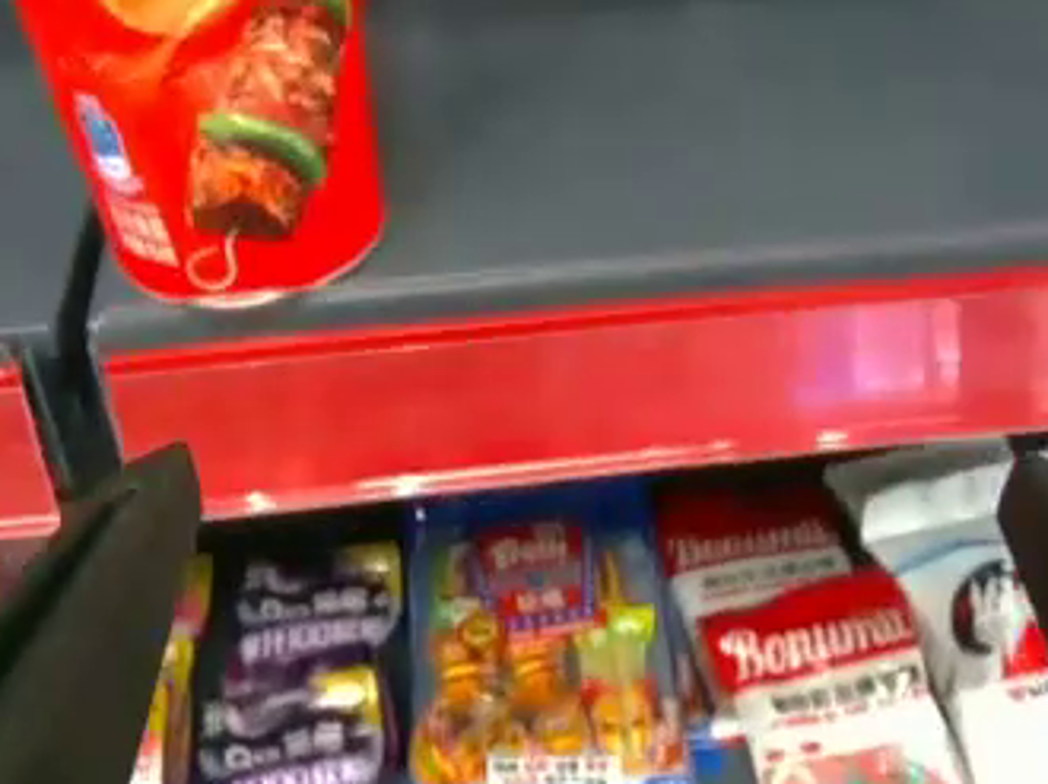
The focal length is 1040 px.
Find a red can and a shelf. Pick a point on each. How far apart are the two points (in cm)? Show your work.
Red can: at (201, 103), depth ~ 19.4 cm
Shelf: at (849, 103), depth ~ 27.8 cm
Difference across the image ~ 15.2 cm
Depth difference = 27.8 - 19.4 = 8.4 cm
Distance = sqrt(difference across the image**2 + depth difference**2) = sqrt(15.2**2 + 8.4**2) = 17.4 cm
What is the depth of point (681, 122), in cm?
27.2
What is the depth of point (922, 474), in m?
0.650
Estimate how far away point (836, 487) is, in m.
0.688
